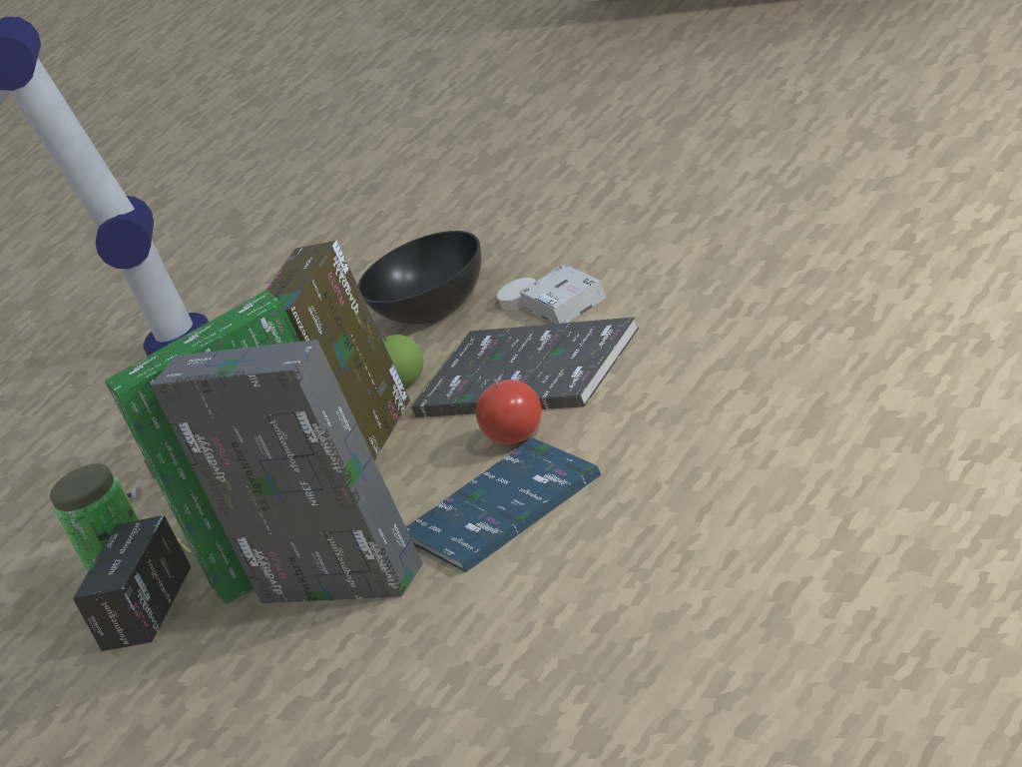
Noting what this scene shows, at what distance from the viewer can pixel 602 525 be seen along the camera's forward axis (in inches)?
107.72

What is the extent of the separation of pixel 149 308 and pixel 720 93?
0.814 m

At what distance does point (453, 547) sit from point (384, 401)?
34.1 centimetres

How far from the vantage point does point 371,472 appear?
8.972 ft

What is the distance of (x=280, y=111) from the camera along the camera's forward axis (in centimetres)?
412.5

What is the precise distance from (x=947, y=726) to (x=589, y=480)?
2.161 ft

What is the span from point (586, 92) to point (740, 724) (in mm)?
1549

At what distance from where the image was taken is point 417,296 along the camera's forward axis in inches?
126.89

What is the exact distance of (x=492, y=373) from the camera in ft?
10.109

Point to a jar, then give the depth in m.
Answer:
(90, 508), 2.975 m

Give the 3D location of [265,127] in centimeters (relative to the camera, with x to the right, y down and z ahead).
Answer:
(-37.8, -39.5, 408.9)

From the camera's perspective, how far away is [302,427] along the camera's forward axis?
8.776 ft

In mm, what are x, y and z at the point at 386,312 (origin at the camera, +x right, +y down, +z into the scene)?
(-153, -88, 3256)

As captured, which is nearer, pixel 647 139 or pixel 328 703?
pixel 328 703

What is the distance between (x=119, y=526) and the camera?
9.730ft

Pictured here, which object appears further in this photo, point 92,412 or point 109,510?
point 92,412

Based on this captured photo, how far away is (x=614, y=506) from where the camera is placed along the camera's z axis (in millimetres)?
2759

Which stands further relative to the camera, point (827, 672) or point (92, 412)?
point (92, 412)
